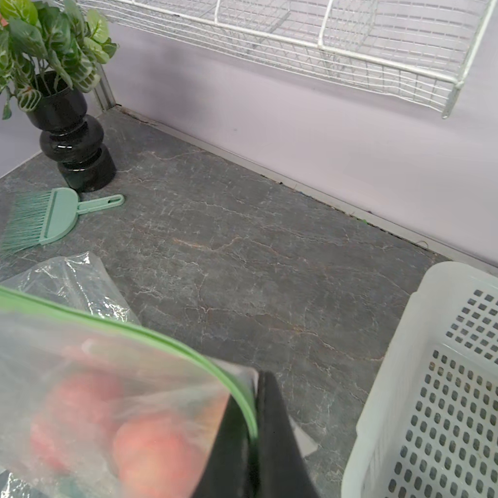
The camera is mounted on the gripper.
How long is the black vase please?
1. 17.3 centimetres 2. 35.8 centimetres
=> 1.
For a two-finger grasp, how wide is the black vase?
1. 62.9 centimetres 2. 18.6 centimetres 3. 10.1 centimetres 4. 34.2 centimetres
=> 3.
I want to know how far the leafy plant seen at [29, 49] is from the black vase seen at [71, 132].
1. 13.4 centimetres 2. 7.9 centimetres 3. 22.7 centimetres 4. 38.6 centimetres
=> 1.
